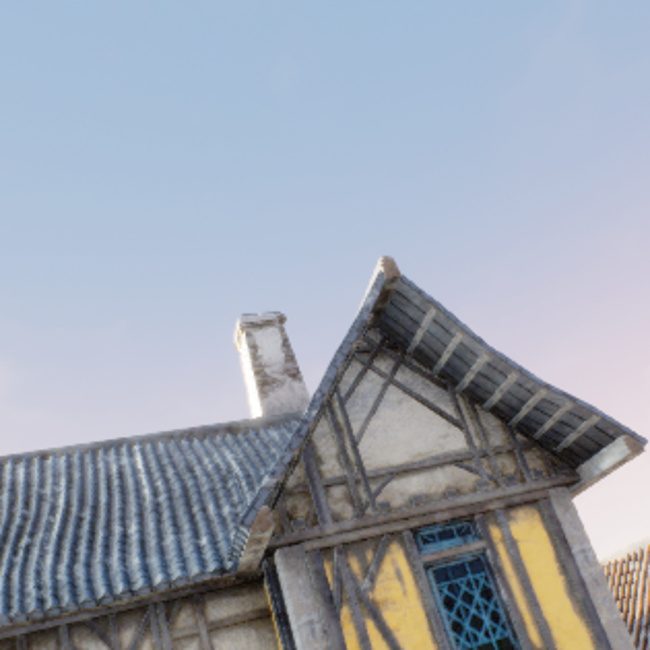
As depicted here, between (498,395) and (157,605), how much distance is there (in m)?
5.03

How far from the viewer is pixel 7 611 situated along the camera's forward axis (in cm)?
675

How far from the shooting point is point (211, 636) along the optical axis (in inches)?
291

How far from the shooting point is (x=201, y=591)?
7.63 m

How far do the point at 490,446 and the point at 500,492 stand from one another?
65 cm

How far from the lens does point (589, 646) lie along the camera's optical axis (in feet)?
24.0

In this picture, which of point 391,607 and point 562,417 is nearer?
point 391,607

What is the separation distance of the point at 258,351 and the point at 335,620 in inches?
253

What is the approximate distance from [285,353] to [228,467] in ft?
10.6

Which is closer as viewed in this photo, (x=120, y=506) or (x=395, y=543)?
(x=395, y=543)

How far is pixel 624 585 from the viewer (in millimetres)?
11453

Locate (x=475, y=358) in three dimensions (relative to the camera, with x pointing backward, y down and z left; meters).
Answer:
(-8.48, 0.48, -1.95)

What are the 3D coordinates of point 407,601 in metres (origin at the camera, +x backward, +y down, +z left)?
(-7.22, 3.25, -0.96)

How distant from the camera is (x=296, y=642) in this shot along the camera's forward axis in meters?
6.97

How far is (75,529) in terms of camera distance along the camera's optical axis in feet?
27.9

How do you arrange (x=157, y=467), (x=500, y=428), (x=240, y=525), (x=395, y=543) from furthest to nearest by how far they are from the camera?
(x=157, y=467) > (x=500, y=428) > (x=395, y=543) > (x=240, y=525)

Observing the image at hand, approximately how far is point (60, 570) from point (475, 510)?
16.8 feet

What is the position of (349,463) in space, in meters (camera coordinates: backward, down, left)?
(-8.08, 1.77, -0.31)

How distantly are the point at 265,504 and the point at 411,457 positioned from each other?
237 cm

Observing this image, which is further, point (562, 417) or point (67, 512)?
point (67, 512)

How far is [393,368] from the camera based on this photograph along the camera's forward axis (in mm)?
8984

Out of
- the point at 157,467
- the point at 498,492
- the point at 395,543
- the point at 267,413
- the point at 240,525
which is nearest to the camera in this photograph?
the point at 240,525

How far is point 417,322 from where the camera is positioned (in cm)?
876
